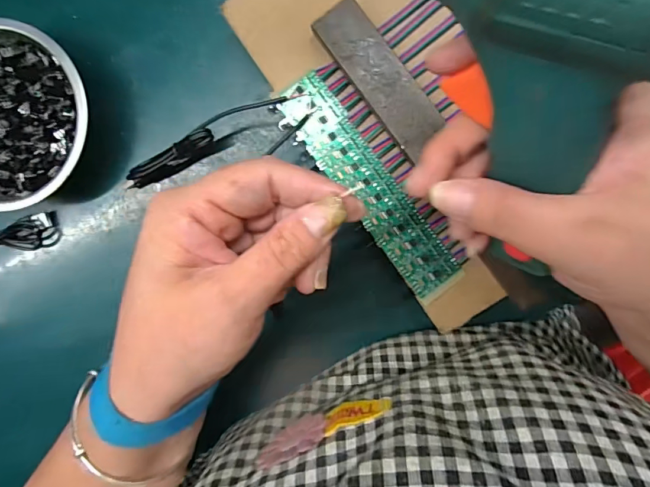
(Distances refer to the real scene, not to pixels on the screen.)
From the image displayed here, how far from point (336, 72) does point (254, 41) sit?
0.186 feet

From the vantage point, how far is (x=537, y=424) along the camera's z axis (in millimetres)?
194

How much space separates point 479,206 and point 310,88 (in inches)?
5.90

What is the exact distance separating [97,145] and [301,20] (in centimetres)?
18.8

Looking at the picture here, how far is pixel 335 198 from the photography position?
166 mm

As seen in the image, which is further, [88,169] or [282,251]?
[88,169]

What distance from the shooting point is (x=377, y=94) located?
0.806 feet

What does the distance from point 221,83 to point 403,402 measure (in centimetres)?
24.7

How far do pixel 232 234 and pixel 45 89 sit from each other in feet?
0.753

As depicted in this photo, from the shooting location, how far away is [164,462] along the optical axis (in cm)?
22.7

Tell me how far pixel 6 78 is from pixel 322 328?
29.3 cm

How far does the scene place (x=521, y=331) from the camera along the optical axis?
0.298m

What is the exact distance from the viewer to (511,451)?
7.55 inches

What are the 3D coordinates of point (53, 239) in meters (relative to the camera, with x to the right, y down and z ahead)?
(-0.215, -0.004, 0.331)

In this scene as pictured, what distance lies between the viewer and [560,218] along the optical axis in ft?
0.493

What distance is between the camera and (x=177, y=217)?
156mm

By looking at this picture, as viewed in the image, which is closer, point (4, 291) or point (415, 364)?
point (415, 364)

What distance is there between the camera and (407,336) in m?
0.297

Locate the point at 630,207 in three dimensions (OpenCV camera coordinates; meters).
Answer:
(0.101, -0.013, 0.143)

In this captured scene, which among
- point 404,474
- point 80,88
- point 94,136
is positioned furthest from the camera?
point 94,136

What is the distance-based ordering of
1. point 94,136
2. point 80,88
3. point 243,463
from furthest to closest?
1. point 94,136
2. point 80,88
3. point 243,463

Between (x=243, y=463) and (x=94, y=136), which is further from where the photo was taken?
(x=94, y=136)

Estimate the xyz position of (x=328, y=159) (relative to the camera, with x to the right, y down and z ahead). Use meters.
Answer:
(0.002, -0.054, 0.266)
